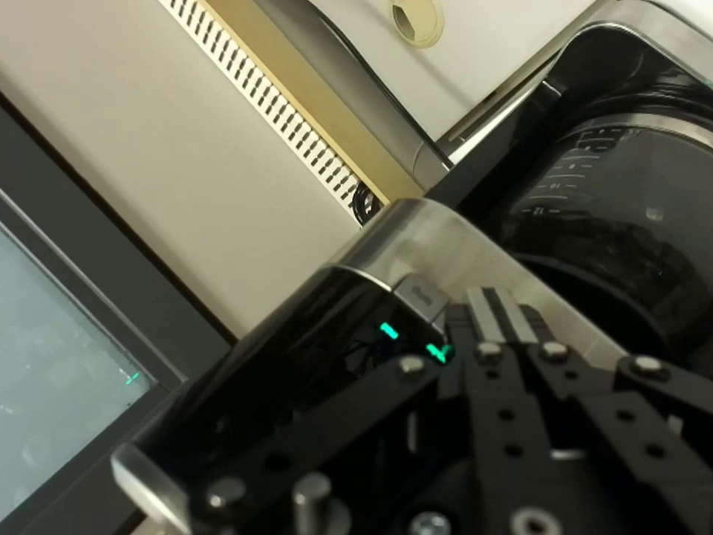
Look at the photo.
Tell me whether point (333, 139) is closer to the camera than the grey labelled key seen at (422, 293). Return a boolean. false
Looking at this photo, what's the depth of point (413, 286) (cm)? 17.8 centimetres
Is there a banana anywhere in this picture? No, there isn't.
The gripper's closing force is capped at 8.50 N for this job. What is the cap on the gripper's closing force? The closing force is capped at 8.50 N.
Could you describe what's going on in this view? A dark mechanical gripper with metal fasteners reaches toward a glossy black appliance with silver trim and green lights. Beside the appliance is a dark see-through container with markings on it. A dark-framed panel, a slotted white strip and pale surfaces fill the rest of the view.
Range to point (679, 163) (cm)? 26.5 centimetres
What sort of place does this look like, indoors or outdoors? Indoors
